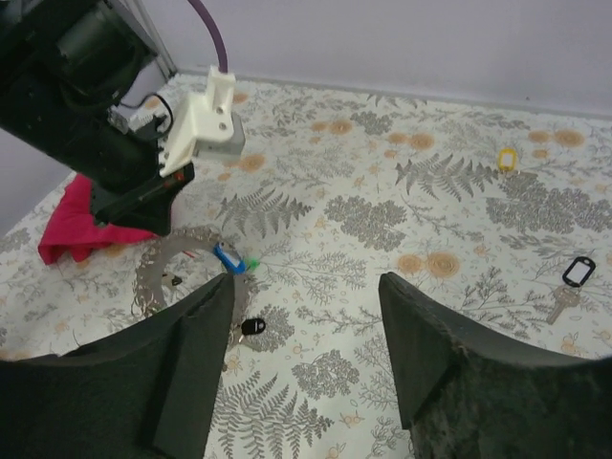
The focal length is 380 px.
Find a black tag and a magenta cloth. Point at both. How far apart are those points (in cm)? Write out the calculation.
Black tag: pixel (251, 325), depth ≈ 46.9 cm
Magenta cloth: pixel (71, 231), depth ≈ 54.9 cm
Gap in the image plane ≈ 30.4 cm
Depth gap = 54.9 - 46.9 = 8.0 cm
Straight-line distance = sqrt(gap in the image plane^2 + depth gap^2) = sqrt(30.4^2 + 8.0^2) = 31.4 cm
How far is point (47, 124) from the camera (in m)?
0.259
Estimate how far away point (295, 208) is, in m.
0.578
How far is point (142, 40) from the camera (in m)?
0.247
